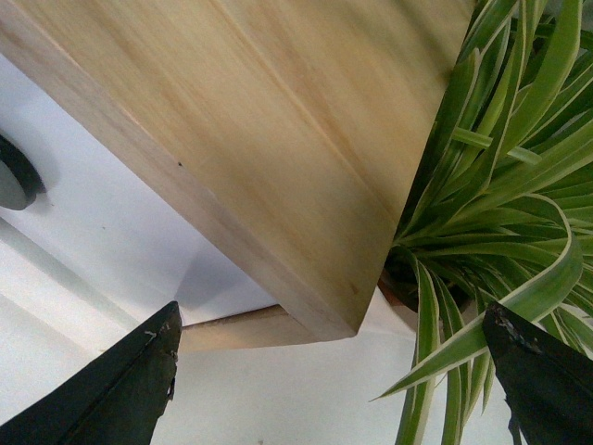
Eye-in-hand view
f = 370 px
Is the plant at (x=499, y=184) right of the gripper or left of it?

right

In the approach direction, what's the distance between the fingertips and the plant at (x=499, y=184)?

0.096 metres

